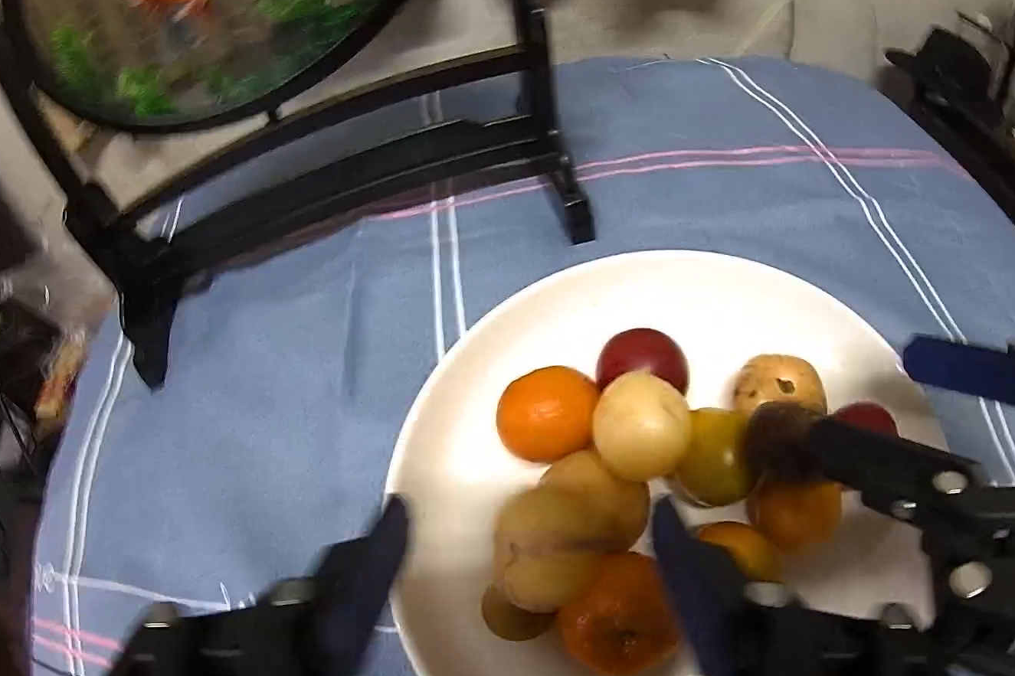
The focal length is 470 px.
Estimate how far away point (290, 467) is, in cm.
22.6
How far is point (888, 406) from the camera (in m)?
0.179
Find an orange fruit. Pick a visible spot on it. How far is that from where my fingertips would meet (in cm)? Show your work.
Where the fingertips would meet: pixel (525, 501), depth ≈ 13.1 cm
Orange fruit: pixel (547, 406), depth ≈ 17.9 cm
Forward = object depth - fingertip depth = 17.9 - 13.1 = 4.8 cm
Right of the fingertips ≈ 0.8 cm
Down from the fingertips ≈ -2.4 cm
Total distance = √(forward² + right² + down²) = √(4.8² + 0.8² + (-2.4)²) = 5.4 cm
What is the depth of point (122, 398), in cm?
26.7
